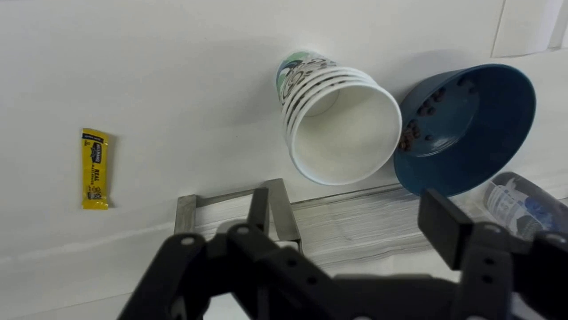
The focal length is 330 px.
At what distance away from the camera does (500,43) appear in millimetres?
392

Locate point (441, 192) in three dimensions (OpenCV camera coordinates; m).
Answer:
(0.206, 0.040, 0.433)

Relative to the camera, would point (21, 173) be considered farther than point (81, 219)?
No

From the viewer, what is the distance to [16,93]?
320 millimetres

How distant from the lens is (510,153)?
41.5 centimetres

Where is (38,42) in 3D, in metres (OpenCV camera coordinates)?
(-0.229, -0.111, 0.300)

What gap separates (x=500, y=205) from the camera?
0.51 metres

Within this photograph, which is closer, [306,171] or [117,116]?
[306,171]

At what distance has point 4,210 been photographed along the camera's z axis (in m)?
0.39

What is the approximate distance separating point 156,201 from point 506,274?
40.9cm

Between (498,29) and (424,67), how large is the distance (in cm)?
9.2

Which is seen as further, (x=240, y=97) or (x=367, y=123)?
(x=240, y=97)

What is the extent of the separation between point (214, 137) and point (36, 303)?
389 mm

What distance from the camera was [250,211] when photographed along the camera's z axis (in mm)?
134

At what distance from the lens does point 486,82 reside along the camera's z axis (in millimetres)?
389

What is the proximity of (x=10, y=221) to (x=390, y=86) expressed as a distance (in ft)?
1.61

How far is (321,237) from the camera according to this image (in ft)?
1.39

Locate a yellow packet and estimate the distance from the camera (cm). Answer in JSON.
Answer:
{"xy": [95, 169], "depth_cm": 37.5}
